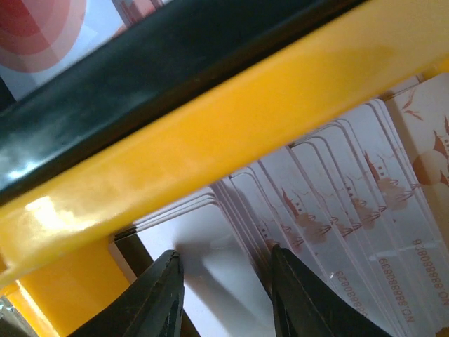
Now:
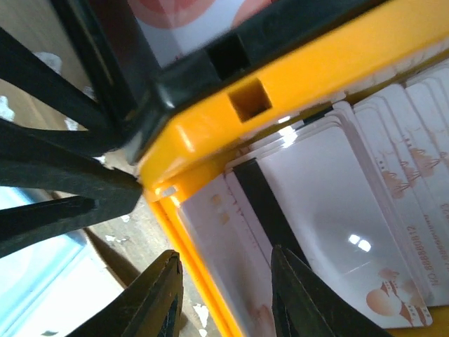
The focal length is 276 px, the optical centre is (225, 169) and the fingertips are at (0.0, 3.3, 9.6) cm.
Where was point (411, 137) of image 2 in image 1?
[300, 202]
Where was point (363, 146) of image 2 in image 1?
[245, 213]
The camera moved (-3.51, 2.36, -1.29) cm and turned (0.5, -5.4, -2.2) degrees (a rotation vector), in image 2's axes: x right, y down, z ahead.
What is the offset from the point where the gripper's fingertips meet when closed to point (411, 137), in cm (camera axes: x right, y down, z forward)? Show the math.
In image 1: (300, 202)
Lens distortion: small
Without the rotation = (300, 202) rotated by (-0.5, 5.4, 2.2) degrees = (327, 209)
Disparity in x = 327 - 411 = -84 px
Pixels from centre = 327 - 225 = 102 px
Depth = (focal length * move right - pixels from centre * move ahead) / disparity = (276 * (-3.51) - 102 * (-1.29)) / (-84) = (-968.76 - (-131.58)) / (-84) = -837.18 / (-84) = 10.0 cm
Right of the camera = (x - centre x) * depth / focal length = (411 - 225) * 10.0 / 276 = 6.7 cm
Down from the camera = (y - centre y) * depth / focal length = (137 - 169) * 10.0 / 276 = -1.2 cm
From the fingertips = (right, down, depth) - fingertips = (6.7, -1.2, 10.0) - (0.0, 3.3, 9.6) = (6.7, -4.5, 0.4) cm
If I closed now, would that point be between the fingertips? no
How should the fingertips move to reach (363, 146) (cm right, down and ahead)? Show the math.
In image 1: (245, 213)
Lens distortion: small
Without the rotation = (245, 213) rotated by (-0.5, 5.4, 2.2) degrees = (270, 217)
Disparity in x = 270 - 363 = -93 px
Pixels from centre = 270 - 225 = 45 px
Depth = (focal length * move right - pixels from centre * move ahead) / disparity = (276 * (-3.51) - 45 * (-1.29)) / (-93) = (-968.76 - (-58.05)) / (-93) = -910.71 / (-93) = 9.8 cm
Right of the camera = (x - centre x) * depth / focal length = (363 - 225) * 9.8 / 276 = 4.9 cm
Down from the camera = (y - centre y) * depth / focal length = (146 - 169) * 9.8 / 276 = -0.8 cm
From the fingertips = (right, down, depth) - fingertips = (4.9, -0.8, 9.8) - (0.0, 3.3, 9.6) = (4.9, -4.1, 0.2) cm
If I closed now, would that point be between the fingertips? no
